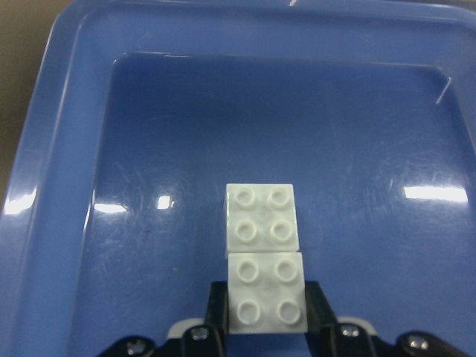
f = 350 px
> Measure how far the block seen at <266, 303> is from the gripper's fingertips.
1.9 cm from the fingertips.
